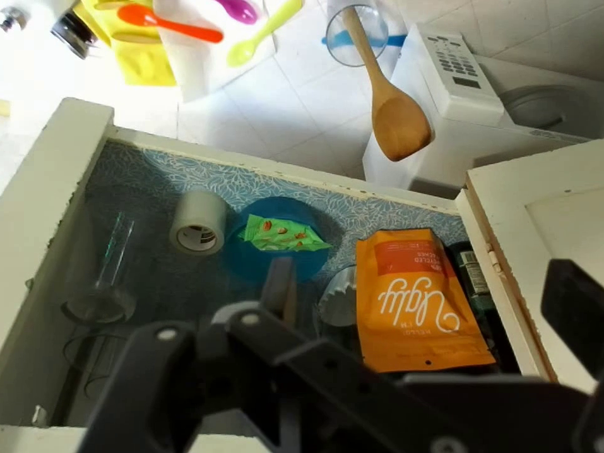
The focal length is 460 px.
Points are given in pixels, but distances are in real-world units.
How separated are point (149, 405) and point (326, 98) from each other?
811 millimetres

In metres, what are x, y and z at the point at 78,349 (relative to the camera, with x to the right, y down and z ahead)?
(-0.259, 0.143, 0.556)

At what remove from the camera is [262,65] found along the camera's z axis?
79.9 cm

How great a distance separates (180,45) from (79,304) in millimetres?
463

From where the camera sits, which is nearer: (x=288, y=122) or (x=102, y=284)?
(x=102, y=284)

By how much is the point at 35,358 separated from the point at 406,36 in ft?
2.26

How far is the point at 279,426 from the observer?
0.336ft

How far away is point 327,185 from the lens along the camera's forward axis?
52.2 centimetres

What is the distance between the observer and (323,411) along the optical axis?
8.6cm

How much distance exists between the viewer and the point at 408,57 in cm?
73.2

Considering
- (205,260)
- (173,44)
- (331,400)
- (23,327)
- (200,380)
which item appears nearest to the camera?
(331,400)

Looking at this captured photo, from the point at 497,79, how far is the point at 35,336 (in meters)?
0.78

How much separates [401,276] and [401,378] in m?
0.12

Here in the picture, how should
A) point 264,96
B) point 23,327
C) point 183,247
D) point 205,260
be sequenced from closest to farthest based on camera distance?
point 23,327
point 183,247
point 205,260
point 264,96

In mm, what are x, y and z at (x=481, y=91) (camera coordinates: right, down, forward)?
(239, -179, 603)

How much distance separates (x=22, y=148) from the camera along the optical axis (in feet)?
2.70

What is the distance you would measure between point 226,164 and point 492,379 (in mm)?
426

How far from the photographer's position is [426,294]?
52.0 centimetres

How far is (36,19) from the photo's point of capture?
0.61 m

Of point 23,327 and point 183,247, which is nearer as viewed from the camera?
point 23,327

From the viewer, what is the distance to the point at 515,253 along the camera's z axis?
0.45 m

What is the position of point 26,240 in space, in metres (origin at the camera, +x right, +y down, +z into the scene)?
(-0.191, 0.010, 0.336)

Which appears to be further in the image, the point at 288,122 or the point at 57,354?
the point at 288,122
